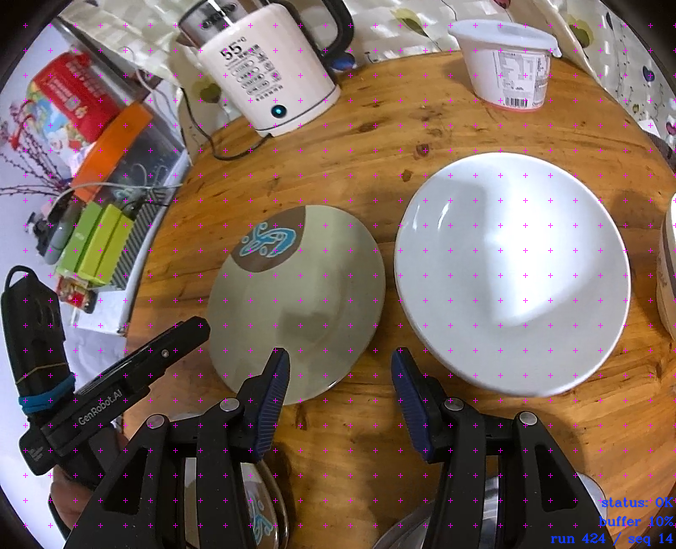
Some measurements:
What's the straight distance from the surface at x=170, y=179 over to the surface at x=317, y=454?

Close to 24.2 in.

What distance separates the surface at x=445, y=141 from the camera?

I'd say 7.6 in.

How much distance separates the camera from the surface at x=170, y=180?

Close to 18.7 in.

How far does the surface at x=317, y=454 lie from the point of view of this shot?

Depth: 5.6 in.

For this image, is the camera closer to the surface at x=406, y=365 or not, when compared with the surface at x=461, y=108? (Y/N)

Y

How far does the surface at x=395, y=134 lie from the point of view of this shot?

It's about 8.7 in away.

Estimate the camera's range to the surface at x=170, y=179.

It's roughly 18.7 in from the lens.

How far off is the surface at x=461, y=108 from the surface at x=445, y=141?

Best guess: 2.6 in.

